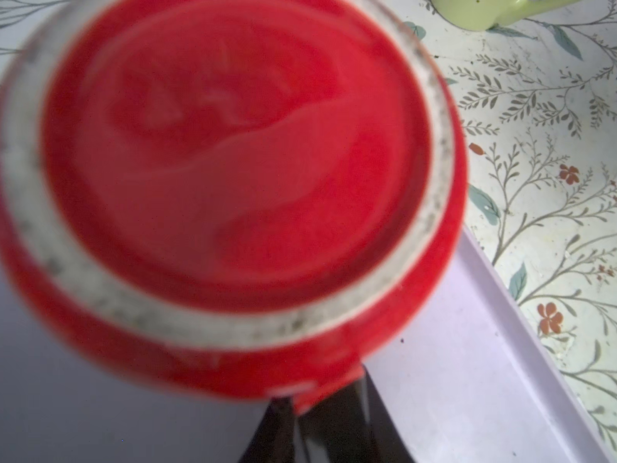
Depth estimate for the handle at pixel <305, 394>, please. Report lengths in centimeters. Round it. 7
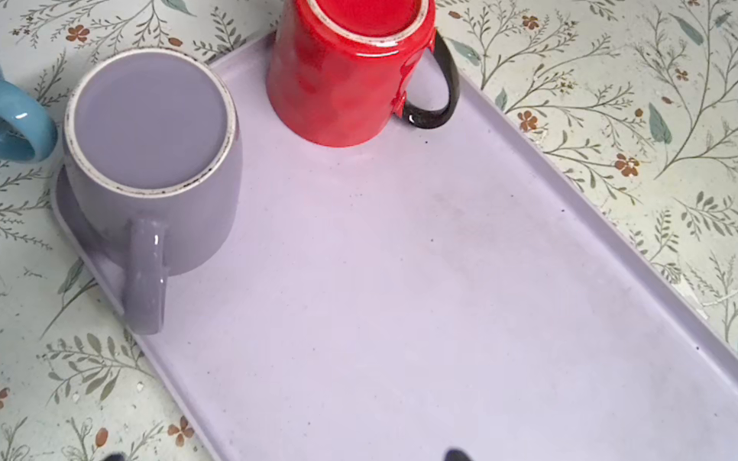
Depth estimate for the red mug at pixel <350, 47>, please. Report lengths in centimeters. Round it. 26
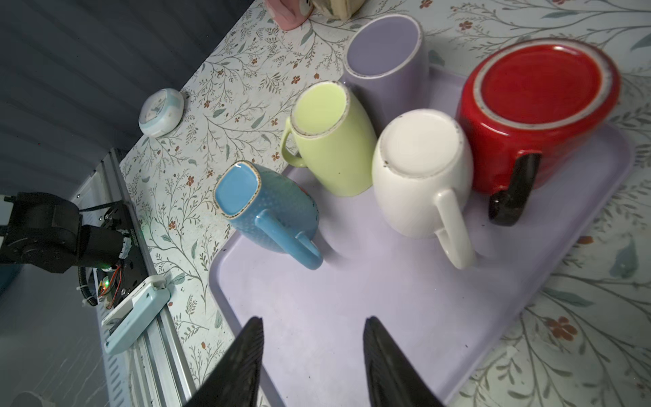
Depth estimate for the clock at pixel <160, 111>, please. Report lengths in centimeters. Round it. 46
